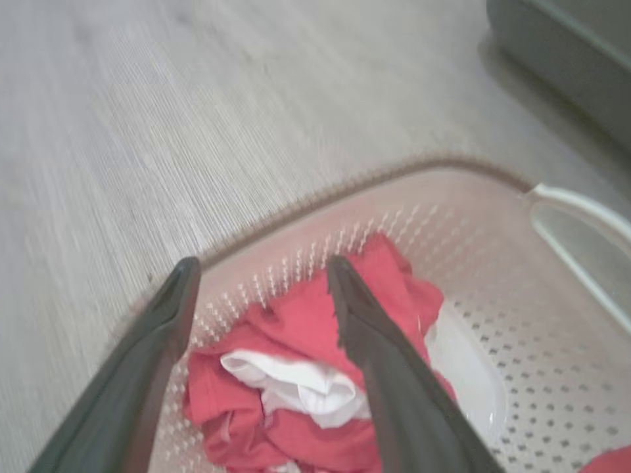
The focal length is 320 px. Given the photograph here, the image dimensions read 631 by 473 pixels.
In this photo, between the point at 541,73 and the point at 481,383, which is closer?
the point at 481,383

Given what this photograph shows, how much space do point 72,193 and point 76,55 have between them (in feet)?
0.917

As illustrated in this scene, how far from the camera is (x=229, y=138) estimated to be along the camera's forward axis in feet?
1.367

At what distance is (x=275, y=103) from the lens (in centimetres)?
44.8

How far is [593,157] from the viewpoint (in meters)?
0.445

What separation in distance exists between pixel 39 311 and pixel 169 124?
0.279m

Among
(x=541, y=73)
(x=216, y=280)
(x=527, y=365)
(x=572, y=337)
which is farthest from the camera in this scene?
(x=541, y=73)

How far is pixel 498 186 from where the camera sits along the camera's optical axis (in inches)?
9.15

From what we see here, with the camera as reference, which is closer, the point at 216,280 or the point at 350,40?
the point at 216,280

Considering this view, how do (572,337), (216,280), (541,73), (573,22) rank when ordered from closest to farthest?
(216,280)
(572,337)
(573,22)
(541,73)

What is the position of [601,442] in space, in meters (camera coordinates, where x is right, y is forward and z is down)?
(0.178, 0.215, 0.129)

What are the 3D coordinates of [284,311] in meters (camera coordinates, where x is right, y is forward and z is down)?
(-0.024, 0.239, 0.056)

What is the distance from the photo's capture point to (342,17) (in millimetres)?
542

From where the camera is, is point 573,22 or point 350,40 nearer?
point 573,22

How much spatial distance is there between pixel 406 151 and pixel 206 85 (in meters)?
0.302

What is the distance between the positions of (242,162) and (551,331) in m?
0.346

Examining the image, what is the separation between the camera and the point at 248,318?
240 millimetres

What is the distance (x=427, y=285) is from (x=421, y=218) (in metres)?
0.057

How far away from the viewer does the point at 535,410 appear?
272mm

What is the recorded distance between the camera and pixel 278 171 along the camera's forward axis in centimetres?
40.1

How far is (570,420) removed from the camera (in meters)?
0.242

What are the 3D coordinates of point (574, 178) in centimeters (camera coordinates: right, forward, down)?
(32.1, 43.0, -7.3)

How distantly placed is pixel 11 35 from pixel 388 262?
0.739 m
